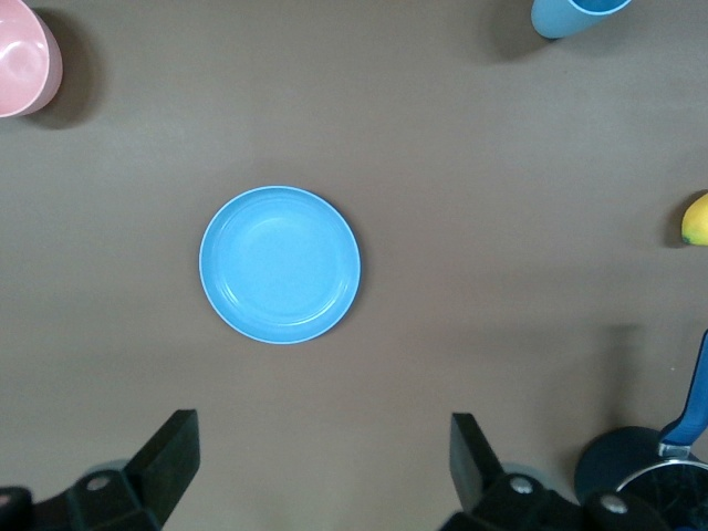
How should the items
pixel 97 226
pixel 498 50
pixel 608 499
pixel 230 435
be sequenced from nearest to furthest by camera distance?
pixel 608 499, pixel 498 50, pixel 97 226, pixel 230 435

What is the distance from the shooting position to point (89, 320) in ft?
1.87

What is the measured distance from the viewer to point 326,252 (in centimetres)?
54.3

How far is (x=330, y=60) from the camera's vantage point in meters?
0.51

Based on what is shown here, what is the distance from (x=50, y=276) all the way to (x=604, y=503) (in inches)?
25.79

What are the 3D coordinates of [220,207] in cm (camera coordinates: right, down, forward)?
(-17.2, -7.6, 54.0)

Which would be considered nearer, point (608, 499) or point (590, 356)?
point (608, 499)

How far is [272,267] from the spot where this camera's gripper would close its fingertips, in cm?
40.1

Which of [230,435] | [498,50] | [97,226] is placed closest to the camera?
[498,50]

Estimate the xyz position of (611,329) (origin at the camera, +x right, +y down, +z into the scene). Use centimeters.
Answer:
(33.5, 8.2, 56.0)

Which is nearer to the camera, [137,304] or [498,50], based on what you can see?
[498,50]

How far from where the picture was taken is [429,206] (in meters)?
0.54

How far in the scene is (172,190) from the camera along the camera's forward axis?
53.7 cm

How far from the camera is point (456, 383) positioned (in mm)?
577

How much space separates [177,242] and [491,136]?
416mm

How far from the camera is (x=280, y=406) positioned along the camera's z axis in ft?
1.93

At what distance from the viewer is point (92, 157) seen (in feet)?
1.74

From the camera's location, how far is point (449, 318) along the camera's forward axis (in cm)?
56.1

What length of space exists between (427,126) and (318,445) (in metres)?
0.45

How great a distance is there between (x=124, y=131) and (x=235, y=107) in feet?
0.47

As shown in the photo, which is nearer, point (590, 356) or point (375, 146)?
point (375, 146)

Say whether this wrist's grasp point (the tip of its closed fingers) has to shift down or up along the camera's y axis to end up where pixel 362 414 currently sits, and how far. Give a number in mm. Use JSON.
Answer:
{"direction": "down", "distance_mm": 143}

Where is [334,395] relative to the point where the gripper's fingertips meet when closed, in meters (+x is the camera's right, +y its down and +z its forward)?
(-0.019, 0.115, 0.420)

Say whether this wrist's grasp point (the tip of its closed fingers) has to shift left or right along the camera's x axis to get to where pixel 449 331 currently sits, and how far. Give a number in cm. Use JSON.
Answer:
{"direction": "right", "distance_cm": 13.3}

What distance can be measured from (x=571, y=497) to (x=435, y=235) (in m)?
0.43

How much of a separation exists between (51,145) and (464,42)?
20.49 inches

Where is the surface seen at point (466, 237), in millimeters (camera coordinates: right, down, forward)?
(138, -38, 541)
